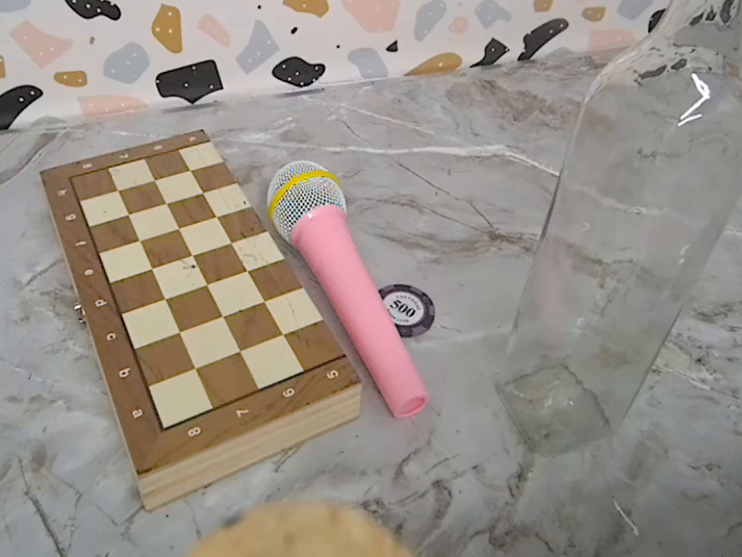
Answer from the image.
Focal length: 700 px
In the real world, how wide is the chessboard?
[1] 47 millimetres [2] 75 millimetres [3] 119 millimetres
Answer: 3
